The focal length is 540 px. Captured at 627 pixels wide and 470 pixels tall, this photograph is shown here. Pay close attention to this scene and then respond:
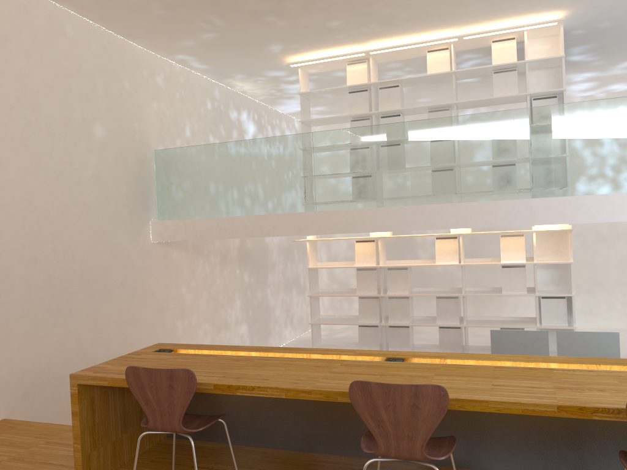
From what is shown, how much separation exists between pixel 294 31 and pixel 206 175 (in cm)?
172

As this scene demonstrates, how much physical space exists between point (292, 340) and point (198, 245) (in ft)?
10.7

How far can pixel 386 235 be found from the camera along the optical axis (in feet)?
20.2

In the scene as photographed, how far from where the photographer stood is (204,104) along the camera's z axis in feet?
22.6

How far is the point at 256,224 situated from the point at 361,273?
158cm

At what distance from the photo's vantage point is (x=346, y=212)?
5009mm

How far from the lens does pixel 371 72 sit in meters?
6.15

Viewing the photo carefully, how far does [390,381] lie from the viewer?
2.41 metres

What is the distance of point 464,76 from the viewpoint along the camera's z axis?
5952mm

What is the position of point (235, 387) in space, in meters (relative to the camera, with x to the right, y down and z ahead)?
(-0.36, 0.70, 2.49)

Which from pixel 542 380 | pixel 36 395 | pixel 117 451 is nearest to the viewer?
pixel 542 380

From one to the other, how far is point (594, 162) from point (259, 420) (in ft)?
10.9

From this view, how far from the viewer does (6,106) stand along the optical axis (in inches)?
164

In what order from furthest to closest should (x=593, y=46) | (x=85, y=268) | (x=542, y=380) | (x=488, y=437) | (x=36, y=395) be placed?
(x=593, y=46)
(x=85, y=268)
(x=36, y=395)
(x=488, y=437)
(x=542, y=380)

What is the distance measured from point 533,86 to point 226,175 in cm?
340

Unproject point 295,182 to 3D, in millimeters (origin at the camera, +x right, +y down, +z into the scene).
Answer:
(-176, -511, 5297)

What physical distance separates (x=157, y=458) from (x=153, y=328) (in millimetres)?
2696

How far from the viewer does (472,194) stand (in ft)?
15.5

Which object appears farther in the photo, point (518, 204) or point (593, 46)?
point (593, 46)

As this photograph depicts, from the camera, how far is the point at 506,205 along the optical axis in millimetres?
4533

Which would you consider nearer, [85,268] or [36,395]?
[36,395]

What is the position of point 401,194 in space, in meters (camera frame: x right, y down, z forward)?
(0.81, -0.37, 4.94)

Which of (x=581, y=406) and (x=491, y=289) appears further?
(x=491, y=289)
